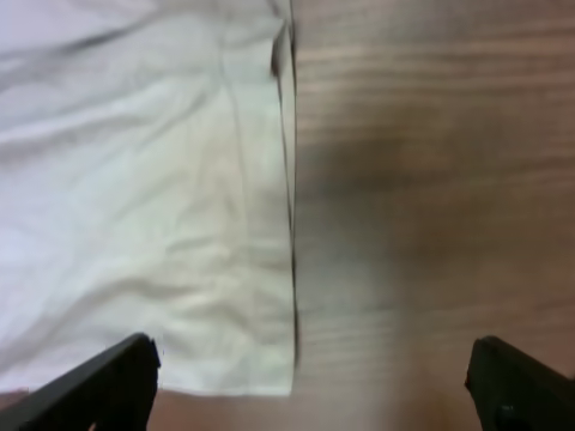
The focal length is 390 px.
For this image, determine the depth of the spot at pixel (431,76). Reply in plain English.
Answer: 0.208 m, roughly.
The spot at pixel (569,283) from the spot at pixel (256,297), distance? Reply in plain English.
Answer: Roughly 0.203 m.
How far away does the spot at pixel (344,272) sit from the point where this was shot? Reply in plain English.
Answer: Approximately 0.256 m.
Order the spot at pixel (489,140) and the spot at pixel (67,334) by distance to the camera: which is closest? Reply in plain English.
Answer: Going with the spot at pixel (489,140).
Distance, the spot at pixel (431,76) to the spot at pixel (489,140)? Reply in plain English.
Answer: Approximately 0.050 m.
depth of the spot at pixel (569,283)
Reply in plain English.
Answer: It's about 0.232 m away.
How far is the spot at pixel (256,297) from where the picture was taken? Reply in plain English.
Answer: It's roughly 0.274 m from the lens.
